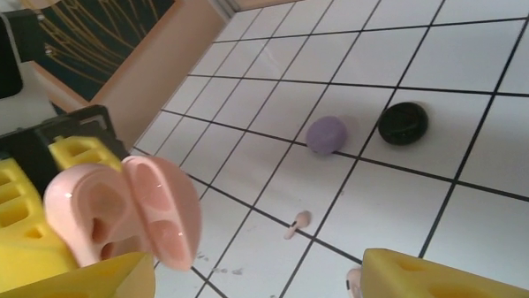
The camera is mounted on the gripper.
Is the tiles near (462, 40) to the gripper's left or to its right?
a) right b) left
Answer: a
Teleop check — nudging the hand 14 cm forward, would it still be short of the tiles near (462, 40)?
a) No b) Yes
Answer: b
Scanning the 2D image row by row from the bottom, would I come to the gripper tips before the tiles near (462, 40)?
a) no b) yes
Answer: b
